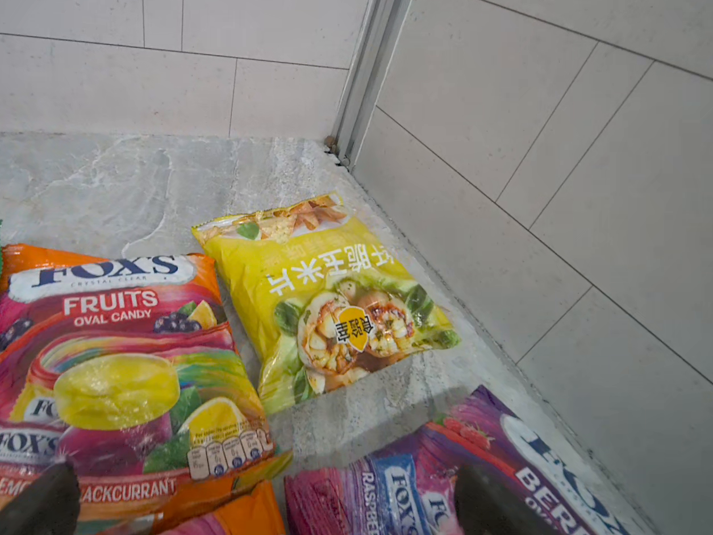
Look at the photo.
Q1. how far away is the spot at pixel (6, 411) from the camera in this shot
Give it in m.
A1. 0.123 m

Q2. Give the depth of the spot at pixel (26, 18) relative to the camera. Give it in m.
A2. 0.278 m

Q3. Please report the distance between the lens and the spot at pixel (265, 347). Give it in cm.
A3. 20.7 cm

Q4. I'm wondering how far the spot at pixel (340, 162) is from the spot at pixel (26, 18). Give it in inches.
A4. 13.7 in

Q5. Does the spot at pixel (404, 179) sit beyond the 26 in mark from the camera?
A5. no

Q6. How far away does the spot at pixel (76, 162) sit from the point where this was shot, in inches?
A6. 11.5 in

